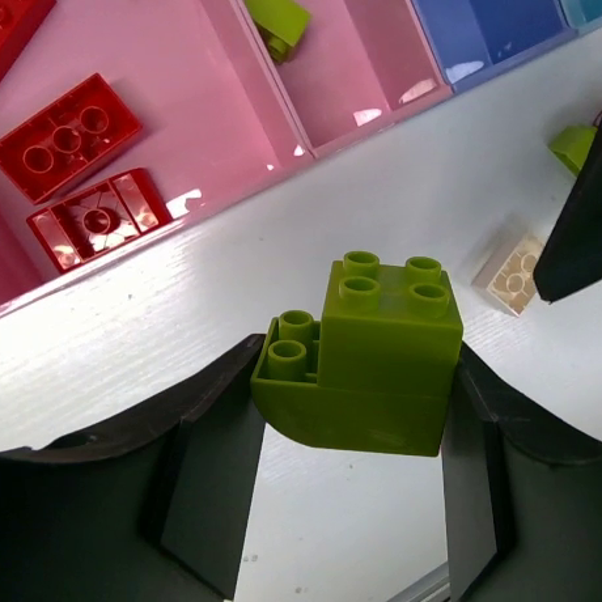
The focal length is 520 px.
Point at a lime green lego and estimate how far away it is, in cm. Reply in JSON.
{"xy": [357, 380], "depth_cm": 12.0}
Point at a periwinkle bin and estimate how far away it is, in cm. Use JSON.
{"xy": [488, 22], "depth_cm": 30.5}
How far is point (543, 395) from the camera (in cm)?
36.5
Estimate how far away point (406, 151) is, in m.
0.316
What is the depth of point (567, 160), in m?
0.328
